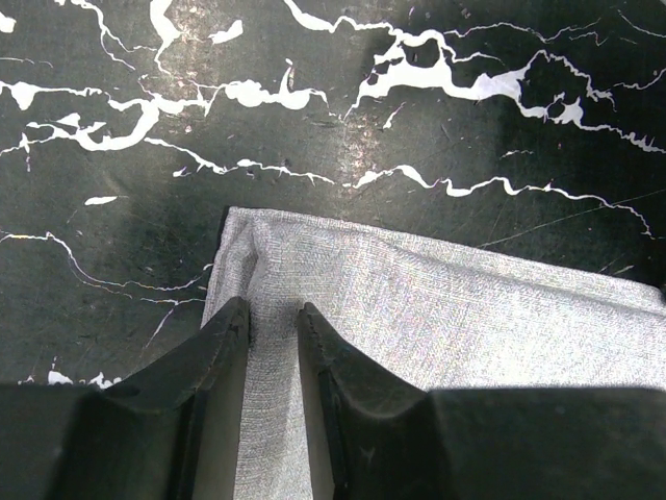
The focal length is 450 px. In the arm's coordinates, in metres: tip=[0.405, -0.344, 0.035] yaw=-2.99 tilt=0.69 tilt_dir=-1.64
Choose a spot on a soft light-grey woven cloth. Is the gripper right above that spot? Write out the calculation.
Soft light-grey woven cloth: at (468, 317)
Spot straight below the gripper: (269, 305)
Offset right in the image ≈ 0.076 m
Offset up in the image ≈ -0.010 m
Image right, in the arm's axes = (cos(yaw), sin(yaw)) = (cos(-2.99), sin(-2.99)) = (-0.989, -0.151)
Image up, in the arm's axes = (-sin(yaw), cos(yaw)) = (0.151, -0.989)
Move = offset right × image right + offset up × image up = 0.076 × (-0.989, -0.151) + (-0.010) × (0.151, -0.989) = (-0.077, -0.002) m
New position = tip + move = (0.405, -0.344) + (-0.077, -0.002) = (0.328, -0.346) m
Distance to move = √((-0.077)² + (-0.002)²) = 0.077 m
Lined up (within 0.02 m)? 0.077 ≥ 0.02, so no
